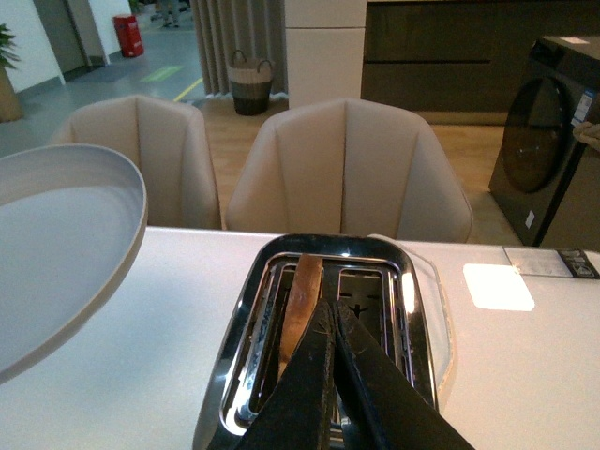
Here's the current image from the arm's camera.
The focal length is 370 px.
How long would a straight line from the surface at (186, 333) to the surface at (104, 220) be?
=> 294 millimetres
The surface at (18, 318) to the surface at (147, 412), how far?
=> 269 millimetres
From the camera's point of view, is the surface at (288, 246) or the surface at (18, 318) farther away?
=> The surface at (288, 246)
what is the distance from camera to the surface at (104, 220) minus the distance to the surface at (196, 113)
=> -588 millimetres
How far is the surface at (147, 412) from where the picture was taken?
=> 430 millimetres
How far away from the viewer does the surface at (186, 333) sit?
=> 519 millimetres
